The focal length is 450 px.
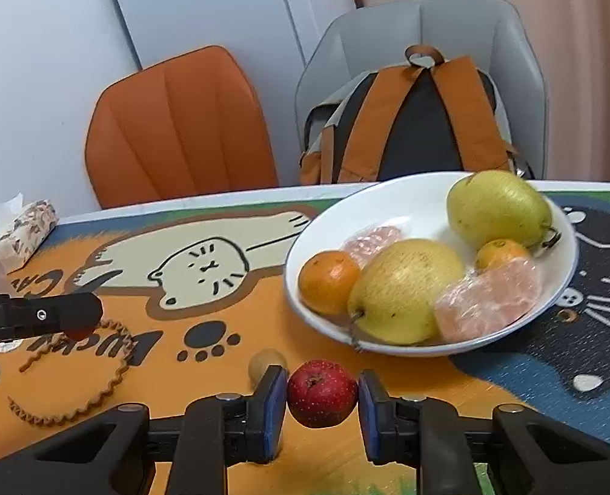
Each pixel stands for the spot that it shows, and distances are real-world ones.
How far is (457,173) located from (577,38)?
1.161 meters

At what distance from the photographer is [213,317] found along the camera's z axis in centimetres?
36.3

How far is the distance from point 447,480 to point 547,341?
224 millimetres

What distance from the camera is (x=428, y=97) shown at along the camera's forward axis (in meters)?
0.663

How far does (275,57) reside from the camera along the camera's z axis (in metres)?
1.031

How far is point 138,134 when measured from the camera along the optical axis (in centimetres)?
106.9

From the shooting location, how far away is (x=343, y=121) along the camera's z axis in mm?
733

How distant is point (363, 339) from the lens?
9.91 inches

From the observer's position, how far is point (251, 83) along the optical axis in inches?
42.73

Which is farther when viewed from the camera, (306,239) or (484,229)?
(306,239)

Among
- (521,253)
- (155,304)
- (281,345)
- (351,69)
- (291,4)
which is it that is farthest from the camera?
(291,4)

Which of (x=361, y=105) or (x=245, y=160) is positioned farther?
(x=245, y=160)

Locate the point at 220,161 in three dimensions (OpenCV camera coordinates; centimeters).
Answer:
(-20.8, -21.2, 108.8)

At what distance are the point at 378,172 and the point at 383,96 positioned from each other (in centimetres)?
14.1

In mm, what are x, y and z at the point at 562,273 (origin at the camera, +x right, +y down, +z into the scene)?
(154, 14, 240)

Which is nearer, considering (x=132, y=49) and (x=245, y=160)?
(x=245, y=160)

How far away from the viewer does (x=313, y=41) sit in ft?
3.228

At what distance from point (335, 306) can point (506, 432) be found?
19.5 cm

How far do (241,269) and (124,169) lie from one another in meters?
0.798

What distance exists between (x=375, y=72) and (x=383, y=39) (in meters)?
0.089

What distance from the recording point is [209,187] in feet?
3.698

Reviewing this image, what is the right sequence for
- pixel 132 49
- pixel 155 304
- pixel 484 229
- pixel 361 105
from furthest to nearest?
1. pixel 132 49
2. pixel 361 105
3. pixel 155 304
4. pixel 484 229

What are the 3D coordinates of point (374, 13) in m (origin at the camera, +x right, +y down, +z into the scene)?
(0.128, -0.453, 0.781)
